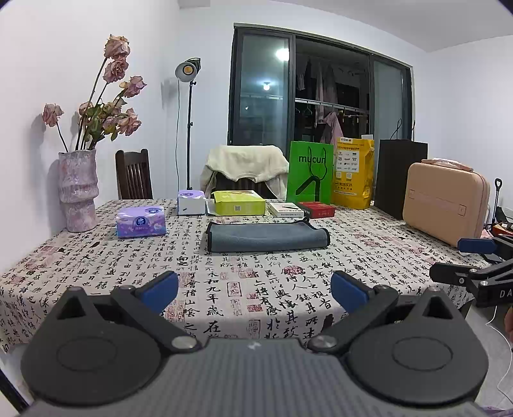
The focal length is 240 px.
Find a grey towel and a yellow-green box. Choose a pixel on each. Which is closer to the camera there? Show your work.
Grey towel: at (300, 235), depth ≈ 56.4 cm
Yellow-green box: at (230, 203), depth ≈ 79.6 cm
Compare the depths: 56.4 < 79.6
Closer to the camera: grey towel
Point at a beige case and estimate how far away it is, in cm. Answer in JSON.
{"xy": [446, 201], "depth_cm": 55.4}
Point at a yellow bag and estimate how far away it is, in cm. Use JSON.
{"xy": [353, 170], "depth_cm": 94.5}
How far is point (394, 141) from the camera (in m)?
0.858
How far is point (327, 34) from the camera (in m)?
2.052
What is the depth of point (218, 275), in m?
0.428
